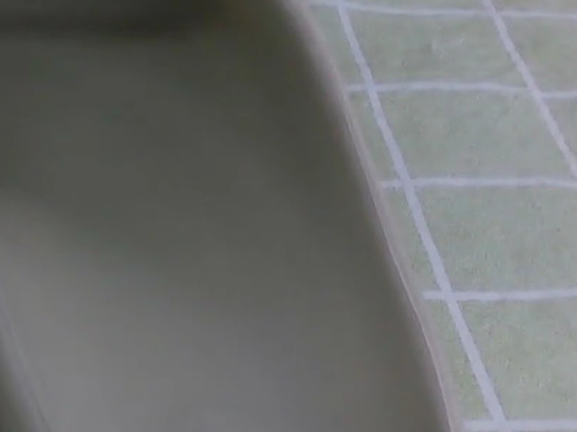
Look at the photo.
Query: How much farther from the viewer is point x=470, y=215 than point x=400, y=280?
Result: roughly 3.1 inches
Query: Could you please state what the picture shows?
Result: The picture shows a close, blurred view of a smooth greyish object beside a pale green surface patterned with white grid lines.
Query: which is deeper point x=393, y=77 or point x=204, y=77
Result: point x=393, y=77
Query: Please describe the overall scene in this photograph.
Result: A smooth, blurred grey-brown surface with a pale edge fills the left and centre of the view. To its right lies a pale green surface marked with a grid of white lines. The lighting is dim, particularly towards the upper left.
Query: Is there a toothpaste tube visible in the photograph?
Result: No, there is not.
Query: What's nearer the camera in this picture, point x=511, y=308 or the point at x=194, y=329?
Result: the point at x=194, y=329
